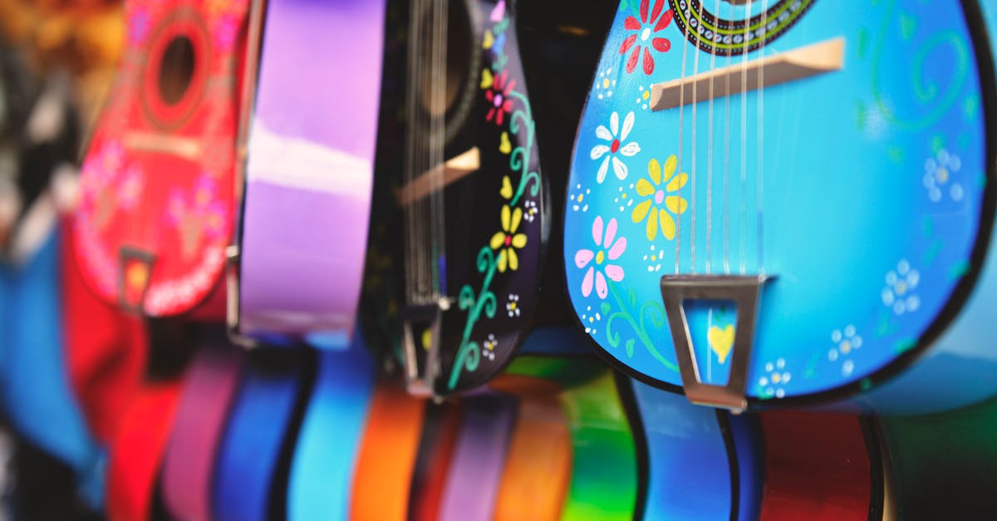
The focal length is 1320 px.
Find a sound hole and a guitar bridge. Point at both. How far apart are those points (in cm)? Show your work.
Sound hole: pixel (176, 70), depth: about 100.4 cm
Guitar bridge: pixel (741, 332), depth: about 60.2 cm
Offset across the image: about 39.7 cm
Depth offset = 100.4 - 60.2 = 40.2 cm
Total distance = sqrt(offset across the image^2 + depth offset^2) = sqrt(39.7^2 + 40.2^2) = 56.5 cm
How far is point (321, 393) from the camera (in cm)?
96.4
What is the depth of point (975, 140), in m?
0.556
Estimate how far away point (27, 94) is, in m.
1.233
